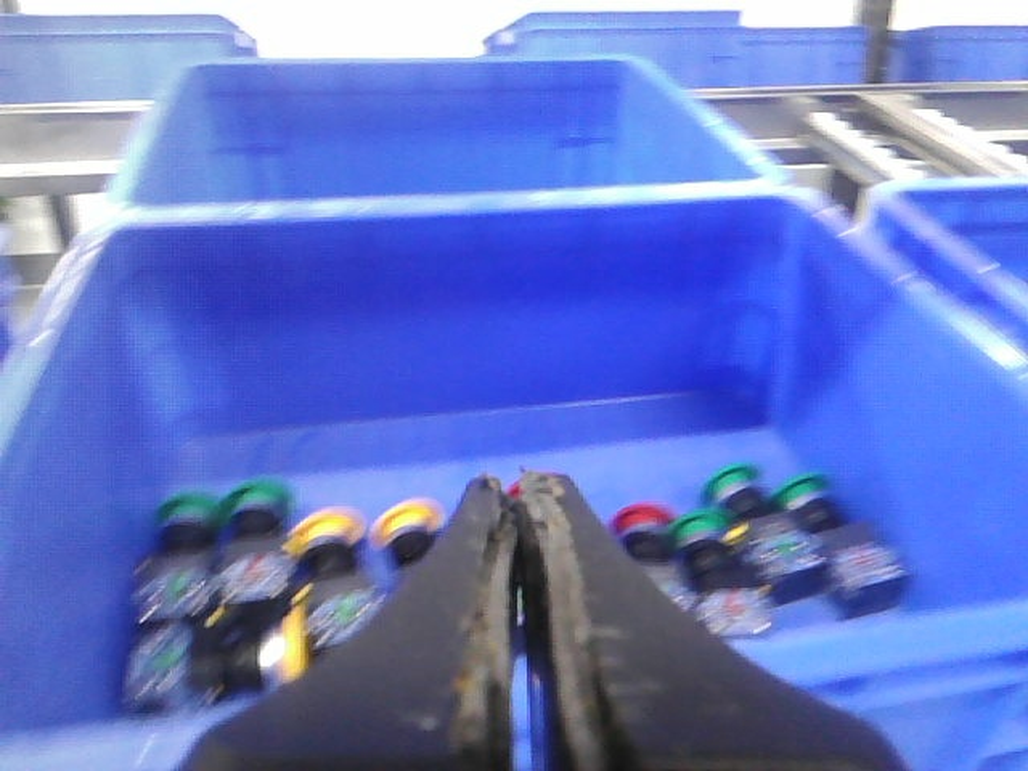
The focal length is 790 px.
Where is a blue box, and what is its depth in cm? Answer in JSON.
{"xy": [248, 129], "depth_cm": 73.4}
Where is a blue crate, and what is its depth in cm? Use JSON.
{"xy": [55, 57], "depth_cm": 129.8}
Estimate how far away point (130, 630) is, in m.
0.386
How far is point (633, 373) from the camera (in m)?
0.562
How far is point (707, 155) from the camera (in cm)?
61.0
